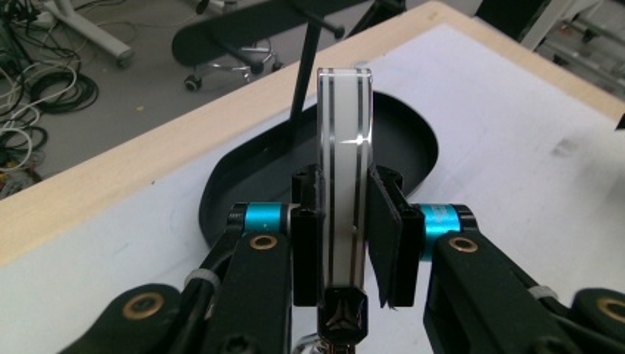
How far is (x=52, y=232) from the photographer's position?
30.1 centimetres

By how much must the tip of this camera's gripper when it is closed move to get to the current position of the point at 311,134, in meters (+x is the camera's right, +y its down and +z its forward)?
(-0.010, -0.058, 0.284)

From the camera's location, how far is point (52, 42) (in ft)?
4.49

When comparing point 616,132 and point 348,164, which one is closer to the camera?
point 348,164

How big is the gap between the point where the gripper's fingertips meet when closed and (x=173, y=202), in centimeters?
25.4

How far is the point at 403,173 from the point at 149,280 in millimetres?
288

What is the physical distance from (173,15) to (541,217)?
182.4 cm

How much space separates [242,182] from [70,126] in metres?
1.13

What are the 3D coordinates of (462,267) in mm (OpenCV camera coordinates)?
(30, 18, 62)

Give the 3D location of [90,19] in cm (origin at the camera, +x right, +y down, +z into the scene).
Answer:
(-105.8, -75.0, 151.8)

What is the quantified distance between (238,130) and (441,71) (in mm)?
360

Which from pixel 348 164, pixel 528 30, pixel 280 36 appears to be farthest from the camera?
pixel 528 30

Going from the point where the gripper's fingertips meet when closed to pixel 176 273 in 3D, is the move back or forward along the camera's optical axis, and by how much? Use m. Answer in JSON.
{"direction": "forward", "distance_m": 0.166}

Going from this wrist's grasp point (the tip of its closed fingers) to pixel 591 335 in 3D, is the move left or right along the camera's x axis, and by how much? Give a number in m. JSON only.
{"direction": "right", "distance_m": 0.035}

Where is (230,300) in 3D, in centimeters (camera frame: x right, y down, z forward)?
(-1.4, 2.1, 5.4)

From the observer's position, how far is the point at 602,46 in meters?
2.08

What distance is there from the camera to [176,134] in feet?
1.28

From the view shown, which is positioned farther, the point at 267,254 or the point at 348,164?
the point at 348,164

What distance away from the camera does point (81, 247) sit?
0.917 ft

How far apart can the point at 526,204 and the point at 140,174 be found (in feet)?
1.51

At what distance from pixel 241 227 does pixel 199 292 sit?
24mm

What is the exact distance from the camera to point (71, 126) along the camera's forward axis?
44.66 inches

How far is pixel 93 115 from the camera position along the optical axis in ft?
3.87

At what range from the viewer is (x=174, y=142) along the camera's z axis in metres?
0.38

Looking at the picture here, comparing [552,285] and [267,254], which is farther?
[552,285]

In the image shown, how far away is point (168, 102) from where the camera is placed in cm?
127.3

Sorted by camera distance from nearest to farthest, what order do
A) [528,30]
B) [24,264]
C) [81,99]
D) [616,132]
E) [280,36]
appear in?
[24,264]
[616,132]
[81,99]
[280,36]
[528,30]
